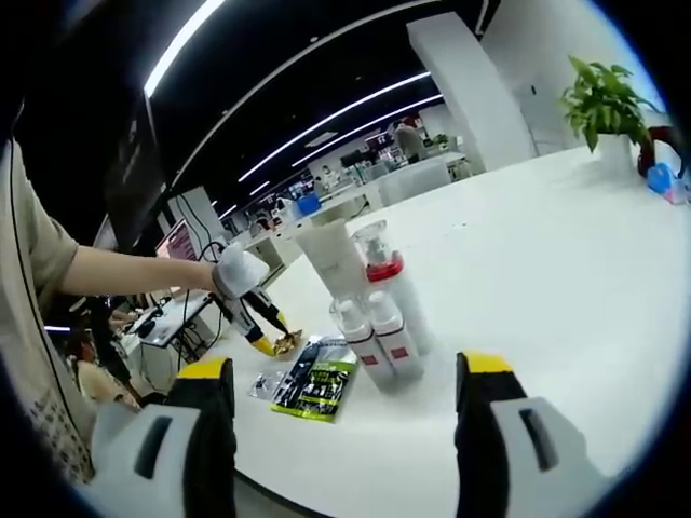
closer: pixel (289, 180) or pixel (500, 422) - pixel (500, 422)
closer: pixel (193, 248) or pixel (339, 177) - pixel (193, 248)
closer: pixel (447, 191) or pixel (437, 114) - pixel (447, 191)
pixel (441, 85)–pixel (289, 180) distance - 4.0 metres
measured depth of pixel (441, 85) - 2.0 metres
